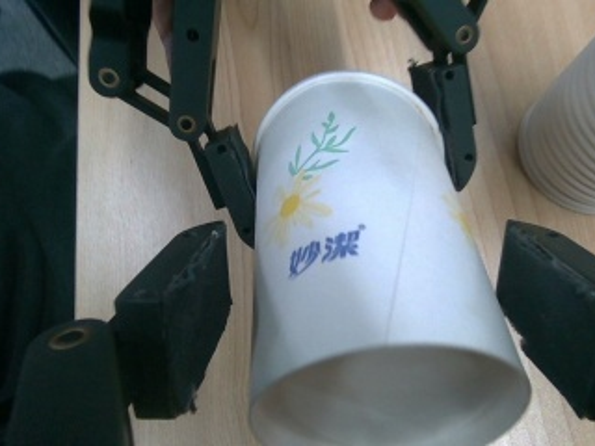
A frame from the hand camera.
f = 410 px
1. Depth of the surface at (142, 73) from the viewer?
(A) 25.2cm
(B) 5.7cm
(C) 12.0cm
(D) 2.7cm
C
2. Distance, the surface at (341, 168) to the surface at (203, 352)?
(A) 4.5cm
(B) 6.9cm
A
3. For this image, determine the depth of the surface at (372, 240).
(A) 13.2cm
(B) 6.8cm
B
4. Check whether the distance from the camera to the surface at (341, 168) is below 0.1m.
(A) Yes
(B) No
A
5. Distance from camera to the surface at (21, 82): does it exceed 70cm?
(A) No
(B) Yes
A
